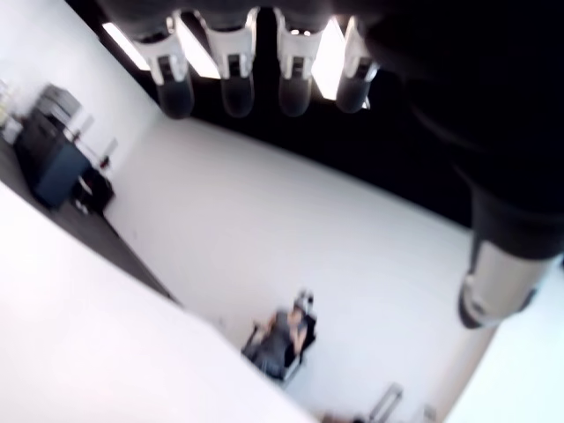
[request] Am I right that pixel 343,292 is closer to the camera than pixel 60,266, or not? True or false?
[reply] False.
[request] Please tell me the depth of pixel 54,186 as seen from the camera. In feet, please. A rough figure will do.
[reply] 13
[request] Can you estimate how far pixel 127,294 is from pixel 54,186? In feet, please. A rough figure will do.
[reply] 14
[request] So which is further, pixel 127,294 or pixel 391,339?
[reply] pixel 391,339
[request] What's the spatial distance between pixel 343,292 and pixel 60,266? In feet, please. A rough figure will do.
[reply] 15
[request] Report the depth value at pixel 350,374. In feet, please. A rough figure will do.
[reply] 14
